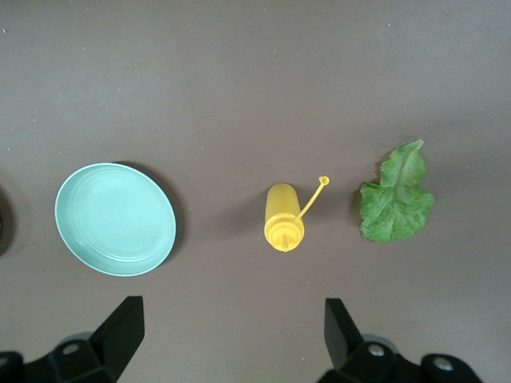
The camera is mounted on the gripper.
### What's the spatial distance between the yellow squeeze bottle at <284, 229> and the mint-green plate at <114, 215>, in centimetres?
31.5 centimetres

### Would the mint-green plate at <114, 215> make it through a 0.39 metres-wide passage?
yes

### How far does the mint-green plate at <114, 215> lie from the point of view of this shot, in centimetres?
51.6 centimetres

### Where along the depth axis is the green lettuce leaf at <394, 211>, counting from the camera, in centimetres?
48.8 centimetres

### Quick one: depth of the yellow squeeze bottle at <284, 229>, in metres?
0.355 metres

